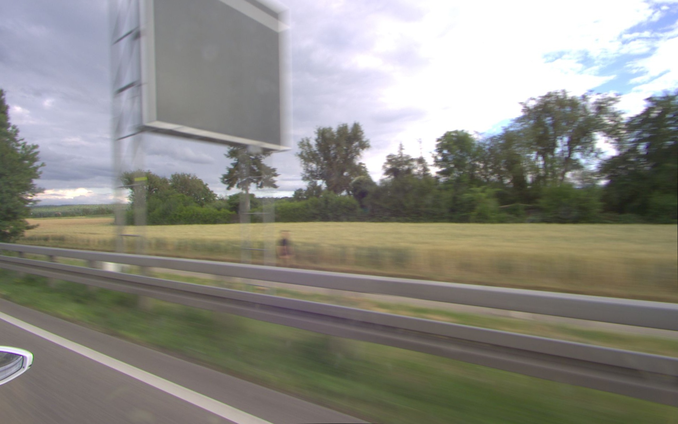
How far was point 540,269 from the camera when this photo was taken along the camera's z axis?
11391 mm

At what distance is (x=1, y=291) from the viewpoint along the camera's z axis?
7.39 metres

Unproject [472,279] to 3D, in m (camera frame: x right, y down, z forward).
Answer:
(4.47, 1.97, 11.65)

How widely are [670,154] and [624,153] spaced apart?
13.4ft

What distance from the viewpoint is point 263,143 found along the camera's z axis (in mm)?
8588

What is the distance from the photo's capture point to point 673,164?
88.3ft

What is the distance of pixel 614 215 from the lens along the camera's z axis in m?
28.3

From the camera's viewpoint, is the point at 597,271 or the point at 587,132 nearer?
the point at 597,271

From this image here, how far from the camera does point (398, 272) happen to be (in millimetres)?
13169

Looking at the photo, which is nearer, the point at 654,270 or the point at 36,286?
the point at 36,286

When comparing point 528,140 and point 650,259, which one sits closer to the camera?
point 650,259

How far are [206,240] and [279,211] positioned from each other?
2394cm

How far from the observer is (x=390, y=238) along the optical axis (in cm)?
1769

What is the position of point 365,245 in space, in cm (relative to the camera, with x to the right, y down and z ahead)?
(116, 114, 1532)

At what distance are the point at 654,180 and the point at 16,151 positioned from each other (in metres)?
47.4

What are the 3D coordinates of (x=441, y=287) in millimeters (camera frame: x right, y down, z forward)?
(3487, 2243, 11810)

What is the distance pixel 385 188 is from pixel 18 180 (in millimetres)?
30054

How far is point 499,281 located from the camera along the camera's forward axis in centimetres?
1127

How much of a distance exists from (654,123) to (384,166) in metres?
26.4

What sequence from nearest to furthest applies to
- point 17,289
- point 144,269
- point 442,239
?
point 144,269 < point 17,289 < point 442,239

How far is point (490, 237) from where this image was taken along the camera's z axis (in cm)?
1737

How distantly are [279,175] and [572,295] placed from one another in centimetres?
4520

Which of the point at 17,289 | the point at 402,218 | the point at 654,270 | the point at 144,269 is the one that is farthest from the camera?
the point at 402,218
